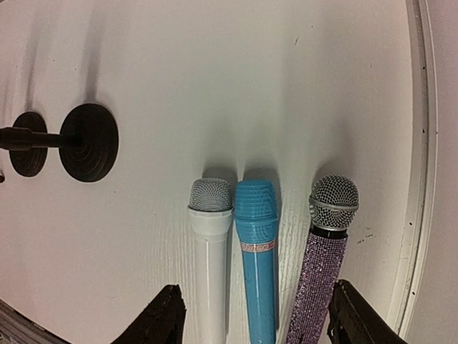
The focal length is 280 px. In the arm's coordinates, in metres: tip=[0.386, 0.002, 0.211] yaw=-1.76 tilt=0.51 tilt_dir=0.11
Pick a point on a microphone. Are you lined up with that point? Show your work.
Microphone: at (333, 200)
Going straight down, the gripper lands at: (287, 207)
Offset right in the image ≈ 0.046 m
Offset up in the image ≈ 0.013 m
Image right, in the arm's axes = (cos(yaw), sin(yaw)) = (cos(-1.76), sin(-1.76)) = (-0.188, -0.982)
Image up, in the arm's axes = (-sin(yaw), cos(yaw)) = (0.982, -0.188)
Move = offset right × image right + offset up × image up = 0.046 × (-0.188, -0.982) + 0.013 × (0.982, -0.188) = (0.004, -0.048) m
New position = tip + move = (0.386, 0.002) + (0.004, -0.048) = (0.390, -0.046) m
Distance to move = √(0.004² + (-0.048)²) = 0.048 m
Lined up (within 0.02 m)? 0.048 ≥ 0.02, so no
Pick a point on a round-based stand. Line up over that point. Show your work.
Round-based stand: at (88, 160)
Going straight down, the gripper lands at: (287, 207)
Offset right in the image ≈ -0.260 m
Offset up in the image ≈ 0.054 m
Image right, in the arm's axes = (cos(yaw), sin(yaw)) = (cos(-1.76), sin(-1.76)) = (-0.188, -0.982)
Image up, in the arm's axes = (-sin(yaw), cos(yaw)) = (0.982, -0.188)
Move = offset right × image right + offset up × image up = -0.260 × (-0.188, -0.982) + 0.054 × (0.982, -0.188) = (0.102, 0.245) m
New position = tip + move = (0.386, 0.002) + (0.102, 0.245) = (0.488, 0.247) m
Distance to move = √(0.102² + 0.245²) = 0.265 m
Lined up already (within 0.02 m)? 0.265 ≥ 0.02, so no
